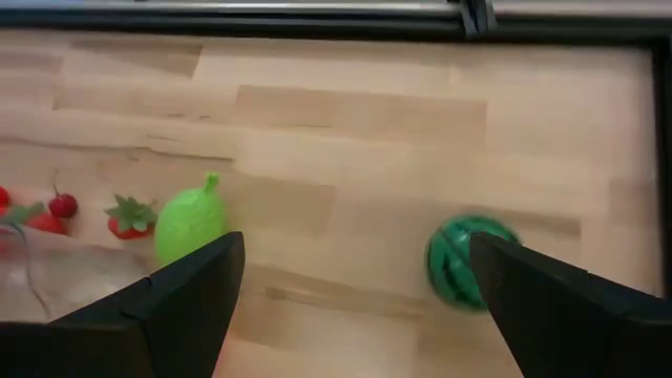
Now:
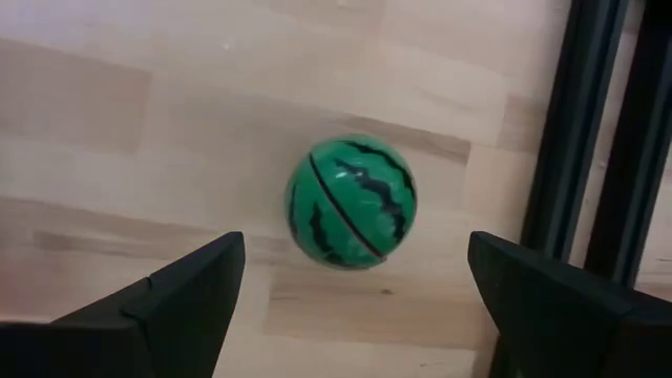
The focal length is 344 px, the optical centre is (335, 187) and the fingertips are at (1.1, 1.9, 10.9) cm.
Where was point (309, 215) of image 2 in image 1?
[441, 262]
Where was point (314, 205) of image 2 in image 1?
[444, 255]
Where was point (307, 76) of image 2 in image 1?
[436, 180]
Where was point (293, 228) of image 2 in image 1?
[431, 280]
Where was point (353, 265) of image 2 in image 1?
[477, 303]
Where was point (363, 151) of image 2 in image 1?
[478, 220]
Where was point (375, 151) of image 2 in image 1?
[487, 219]
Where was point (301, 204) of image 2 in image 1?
[436, 257]
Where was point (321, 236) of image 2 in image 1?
[451, 277]
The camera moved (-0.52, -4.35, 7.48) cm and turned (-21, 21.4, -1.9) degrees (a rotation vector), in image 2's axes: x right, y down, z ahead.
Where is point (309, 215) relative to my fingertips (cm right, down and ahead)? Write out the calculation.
Match in image 1: (441, 262)
Lens distortion: small
With the camera's turn undone = (441, 262) rotated by (21, -21.4, 1.9) degrees = (307, 134)
Parallax in y = 134 − 215 = -81 px
Pixels from centre = 134 − 187 = -53 px
Depth = (focal length × move down − pixels from centre × move ahead) / parallax = (344 × (-4.35) − (-53) × 7.48) / (-81) = (-1496.4 − (-396.44)) / (-81) = -1099.96 / (-81) = 13.6 cm
Right of the camera = (x − centre x) × depth / focal length = (309 − 335) × 13.6 / 344 = -1.0 cm
Down from the camera = (y − centre y) × depth / focal length = (215 − 187) × 13.6 / 344 = 1.1 cm
Offset = (right, down, depth) − fingertips = (-1.0, 1.1, 13.6) − (1.1, 1.9, 10.9) = (-2.1, -0.8, 2.7) cm
Between the fingers? no
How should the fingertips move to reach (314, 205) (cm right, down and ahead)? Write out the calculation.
Match in image 1: (444, 255)
Lens distortion: small
With the camera's turn undone = (444, 255) rotated by (21, -21.4, 1.9) degrees = (310, 127)
Parallax in y = 127 − 205 = -78 px
Pixels from centre = 127 − 187 = -60 px
Depth = (focal length × move down − pixels from centre × move ahead) / parallax = (344 × (-4.35) − (-60) × 7.48) / (-78) = (-1496.4 − (-448.8)) / (-78) = -1047.6 / (-78) = 13.4 cm
Right of the camera = (x − centre x) × depth / focal length = (314 − 335) × 13.4 / 344 = -0.8 cm
Down from the camera = (y − centre y) × depth / focal length = (205 − 187) × 13.4 / 344 = 0.7 cm
Offset = (right, down, depth) − fingertips = (-0.8, 0.7, 13.4) − (1.1, 1.9, 10.9) = (-1.9, -1.2, 2.5) cm
Between the fingers? no
